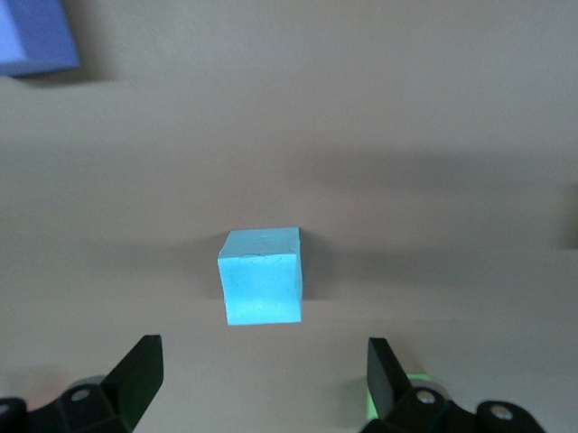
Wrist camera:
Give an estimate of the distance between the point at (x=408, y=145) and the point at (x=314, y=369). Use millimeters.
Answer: About 246 mm.
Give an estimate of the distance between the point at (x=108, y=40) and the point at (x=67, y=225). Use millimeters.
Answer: About 169 mm.
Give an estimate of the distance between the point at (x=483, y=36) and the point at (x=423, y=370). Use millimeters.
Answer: About 315 mm.
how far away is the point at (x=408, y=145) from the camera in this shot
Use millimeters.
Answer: I'd say 288 mm.
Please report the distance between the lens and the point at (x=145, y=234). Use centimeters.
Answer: 32.4 cm from the camera.
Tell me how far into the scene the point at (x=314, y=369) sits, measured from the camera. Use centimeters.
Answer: 36.9 cm.
